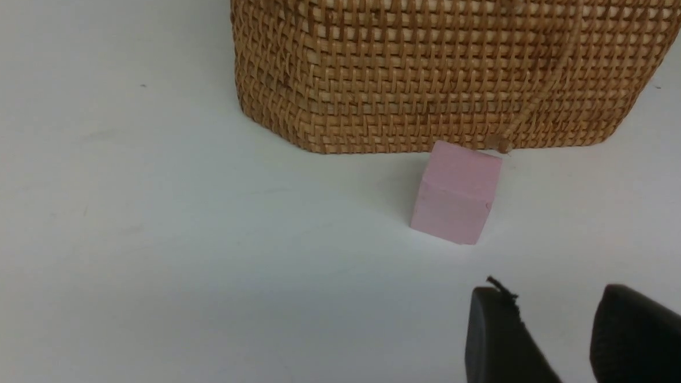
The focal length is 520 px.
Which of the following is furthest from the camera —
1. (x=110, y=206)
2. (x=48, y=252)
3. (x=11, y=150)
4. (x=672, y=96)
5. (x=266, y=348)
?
(x=672, y=96)

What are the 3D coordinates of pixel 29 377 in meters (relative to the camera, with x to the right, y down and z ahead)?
(-0.119, 0.071, 0.201)

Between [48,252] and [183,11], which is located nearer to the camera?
[48,252]

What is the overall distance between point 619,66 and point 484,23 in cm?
9.0

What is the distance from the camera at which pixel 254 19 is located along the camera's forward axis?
270mm

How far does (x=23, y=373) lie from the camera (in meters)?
0.202

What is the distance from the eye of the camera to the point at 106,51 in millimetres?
357

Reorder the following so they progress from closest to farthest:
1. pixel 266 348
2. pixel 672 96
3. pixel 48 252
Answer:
1. pixel 266 348
2. pixel 48 252
3. pixel 672 96

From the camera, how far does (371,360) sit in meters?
0.216

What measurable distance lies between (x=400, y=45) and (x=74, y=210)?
0.179 metres

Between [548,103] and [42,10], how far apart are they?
0.358 m

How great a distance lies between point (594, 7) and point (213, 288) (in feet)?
0.743

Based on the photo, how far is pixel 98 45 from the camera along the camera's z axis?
1.186 feet

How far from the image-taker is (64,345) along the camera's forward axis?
0.211 meters

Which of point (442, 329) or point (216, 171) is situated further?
point (216, 171)

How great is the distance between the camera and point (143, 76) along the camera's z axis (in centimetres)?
34.1

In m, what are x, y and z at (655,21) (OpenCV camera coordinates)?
(0.162, -0.088, 0.266)

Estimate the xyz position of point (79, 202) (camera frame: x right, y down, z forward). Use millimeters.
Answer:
(-130, 6, 263)

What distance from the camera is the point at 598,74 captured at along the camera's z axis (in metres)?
0.286

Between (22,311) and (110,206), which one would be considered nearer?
(22,311)

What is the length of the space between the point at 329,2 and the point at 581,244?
177 millimetres

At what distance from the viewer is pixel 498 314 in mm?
98

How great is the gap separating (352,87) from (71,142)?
159 millimetres
